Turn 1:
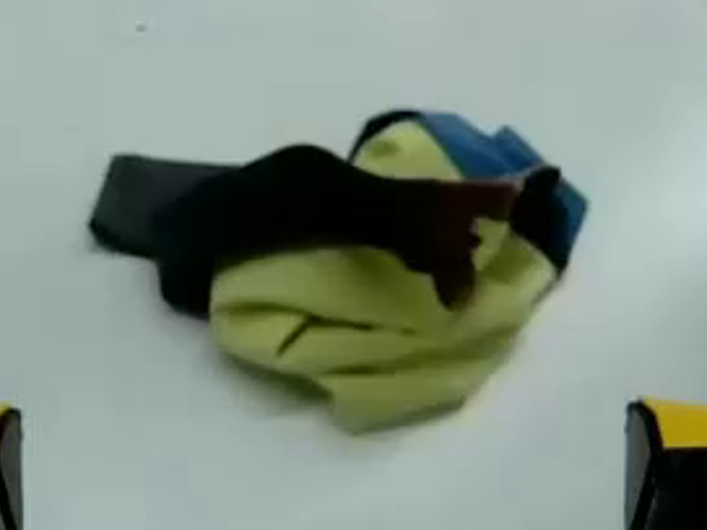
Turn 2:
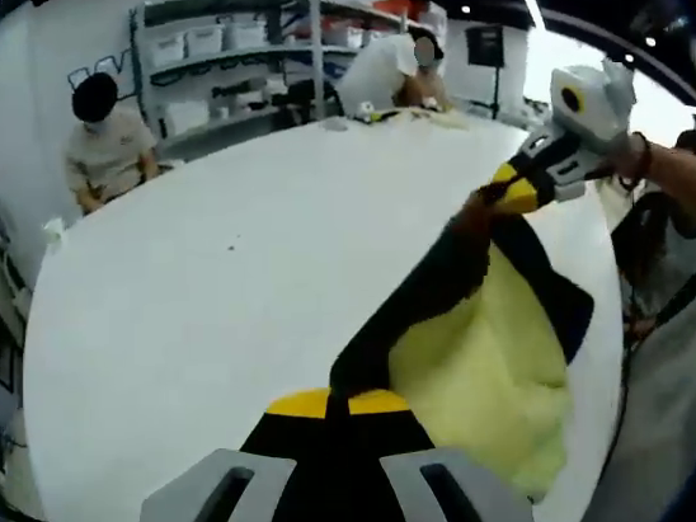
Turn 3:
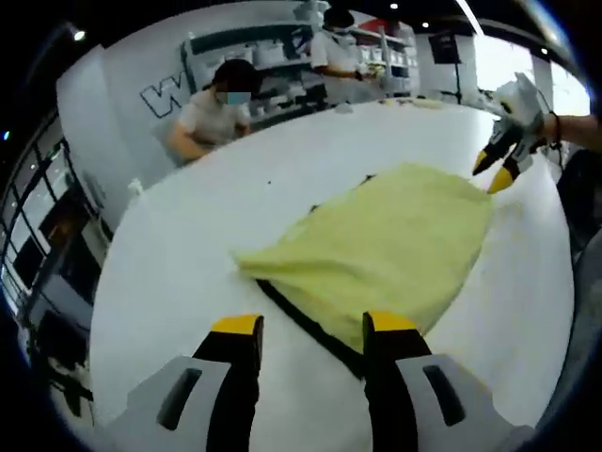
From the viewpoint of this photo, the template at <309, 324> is 6.6 in away.
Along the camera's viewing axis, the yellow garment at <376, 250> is 8.3 in out.
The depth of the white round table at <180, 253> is 11.2 in.
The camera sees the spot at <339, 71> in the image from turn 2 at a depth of 105.8 in.
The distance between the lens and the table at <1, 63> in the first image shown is 15.9 in.
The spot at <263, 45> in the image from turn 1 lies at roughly 19.9 in from the camera.
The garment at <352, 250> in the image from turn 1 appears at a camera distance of 10.2 in.
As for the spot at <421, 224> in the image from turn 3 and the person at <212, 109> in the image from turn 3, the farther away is the person at <212, 109> in the image from turn 3.
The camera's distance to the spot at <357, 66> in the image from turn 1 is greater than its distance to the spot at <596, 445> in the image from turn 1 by 9.5 in.
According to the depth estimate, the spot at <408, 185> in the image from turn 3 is 11.8 in from the camera.
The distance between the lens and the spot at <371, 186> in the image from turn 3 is 12.3 in.
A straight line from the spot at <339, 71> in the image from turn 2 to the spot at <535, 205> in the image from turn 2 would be 132.1 in long.
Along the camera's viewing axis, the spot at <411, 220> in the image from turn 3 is 9.3 in out.
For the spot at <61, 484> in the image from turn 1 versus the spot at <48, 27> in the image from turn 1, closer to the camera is the spot at <61, 484> in the image from turn 1.
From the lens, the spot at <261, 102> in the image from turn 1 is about 16.8 in away.
